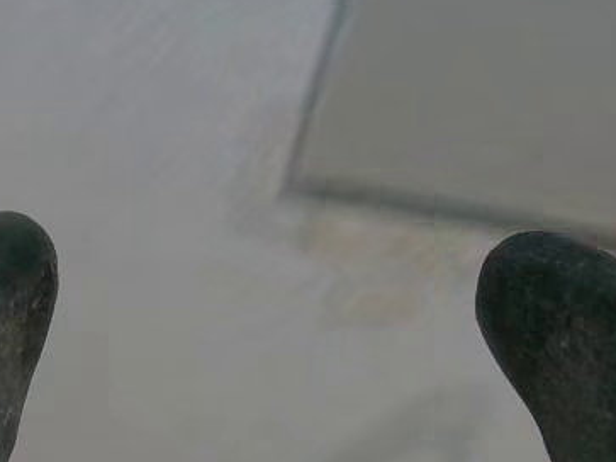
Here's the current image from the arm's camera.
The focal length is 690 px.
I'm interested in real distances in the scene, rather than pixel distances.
Work out how far the point at [221, 175] is from the point at [392, 335]. Roughly is fine.
Answer:
10 cm
What distance separates the point at [399, 211] from the camera? Roughly is fine.
Answer:
26 cm
Distance from the point at [399, 211] to the point at [296, 223]? Roughly is fine.
Answer:
4 cm
